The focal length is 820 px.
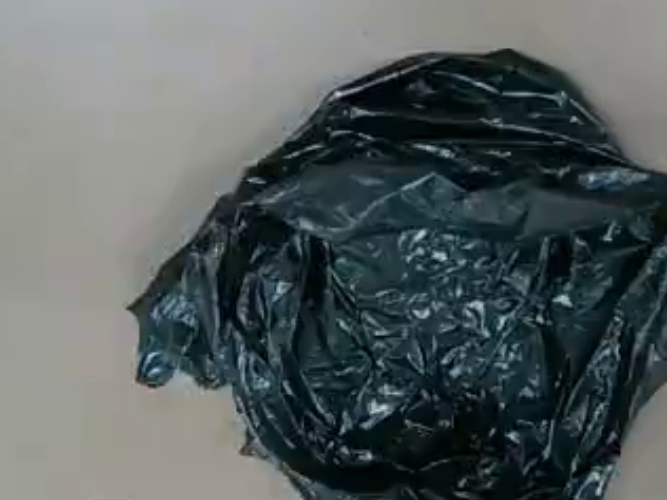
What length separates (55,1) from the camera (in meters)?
0.579

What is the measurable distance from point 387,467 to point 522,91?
30.0cm

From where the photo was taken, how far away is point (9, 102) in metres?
0.602

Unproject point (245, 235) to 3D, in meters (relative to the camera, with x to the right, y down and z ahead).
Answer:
(-0.058, -0.010, 0.571)

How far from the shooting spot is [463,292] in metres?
0.592

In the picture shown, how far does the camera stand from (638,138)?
0.559 m

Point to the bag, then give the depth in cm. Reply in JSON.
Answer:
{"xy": [440, 285], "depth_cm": 59.2}

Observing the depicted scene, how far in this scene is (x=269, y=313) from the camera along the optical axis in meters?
0.599

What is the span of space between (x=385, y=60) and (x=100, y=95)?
0.660 ft

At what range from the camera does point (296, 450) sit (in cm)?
61.7

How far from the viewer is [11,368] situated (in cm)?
66.0

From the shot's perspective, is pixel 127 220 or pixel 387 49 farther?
pixel 127 220

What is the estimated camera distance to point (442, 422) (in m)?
0.623

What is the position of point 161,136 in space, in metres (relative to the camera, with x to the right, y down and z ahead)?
(-0.120, -0.081, 0.596)

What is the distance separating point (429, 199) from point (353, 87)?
5.44 inches

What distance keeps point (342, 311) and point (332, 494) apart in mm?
132

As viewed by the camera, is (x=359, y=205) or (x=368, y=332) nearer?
(x=359, y=205)

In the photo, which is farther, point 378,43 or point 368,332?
point 368,332
